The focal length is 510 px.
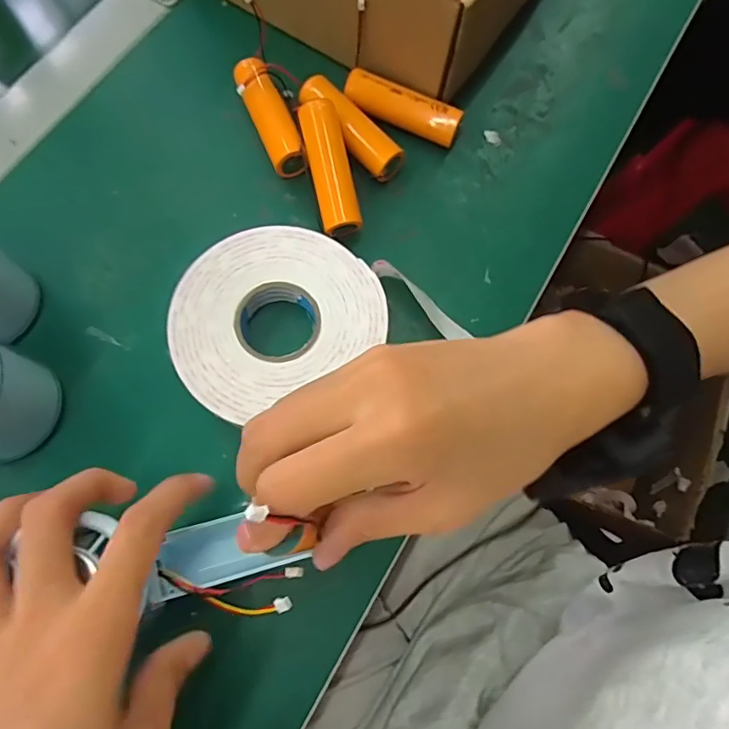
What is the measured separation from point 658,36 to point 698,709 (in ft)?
1.321

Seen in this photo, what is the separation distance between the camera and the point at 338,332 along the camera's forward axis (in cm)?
26.0

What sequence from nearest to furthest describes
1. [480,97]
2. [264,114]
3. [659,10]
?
[264,114]
[480,97]
[659,10]

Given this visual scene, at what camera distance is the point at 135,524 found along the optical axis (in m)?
0.174

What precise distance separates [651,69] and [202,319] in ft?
1.118

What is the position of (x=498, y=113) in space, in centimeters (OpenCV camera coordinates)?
(8.6, -16.3, 32.9)

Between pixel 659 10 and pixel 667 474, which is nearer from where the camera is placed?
pixel 659 10

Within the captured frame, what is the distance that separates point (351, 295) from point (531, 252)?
0.119 m

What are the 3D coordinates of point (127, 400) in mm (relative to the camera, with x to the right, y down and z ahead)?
(-124, 19, 266)

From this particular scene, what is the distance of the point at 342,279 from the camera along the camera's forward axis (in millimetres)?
267

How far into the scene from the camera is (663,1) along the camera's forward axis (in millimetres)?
369

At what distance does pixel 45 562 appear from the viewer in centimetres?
17.0

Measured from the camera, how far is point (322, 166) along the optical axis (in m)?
0.283

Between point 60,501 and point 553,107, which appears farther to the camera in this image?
point 553,107

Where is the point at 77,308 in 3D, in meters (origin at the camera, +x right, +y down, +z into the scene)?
(-0.155, -0.030, 0.275)

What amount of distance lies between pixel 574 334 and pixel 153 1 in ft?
1.149

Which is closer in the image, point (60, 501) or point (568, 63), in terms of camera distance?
point (60, 501)

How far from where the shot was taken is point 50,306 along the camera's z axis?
272mm

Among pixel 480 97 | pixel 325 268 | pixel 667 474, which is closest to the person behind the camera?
pixel 325 268

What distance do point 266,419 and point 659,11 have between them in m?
0.419

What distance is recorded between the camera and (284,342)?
287mm

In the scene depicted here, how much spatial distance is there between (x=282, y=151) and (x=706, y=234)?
1.219m

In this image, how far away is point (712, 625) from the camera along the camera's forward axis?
0.615 ft
